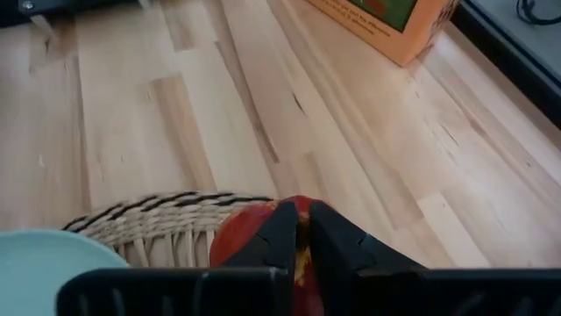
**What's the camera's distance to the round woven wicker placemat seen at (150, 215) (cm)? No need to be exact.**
21 centimeters

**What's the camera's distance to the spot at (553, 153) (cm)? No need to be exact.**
24 centimeters

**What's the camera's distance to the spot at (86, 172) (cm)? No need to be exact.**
23 centimeters

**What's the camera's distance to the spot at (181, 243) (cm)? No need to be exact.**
20 centimeters

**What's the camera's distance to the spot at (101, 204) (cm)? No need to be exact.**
21 centimeters

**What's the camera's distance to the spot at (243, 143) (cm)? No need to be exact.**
24 centimeters

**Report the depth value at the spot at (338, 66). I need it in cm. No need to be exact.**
28 centimeters

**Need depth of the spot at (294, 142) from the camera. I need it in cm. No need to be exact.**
24 centimeters

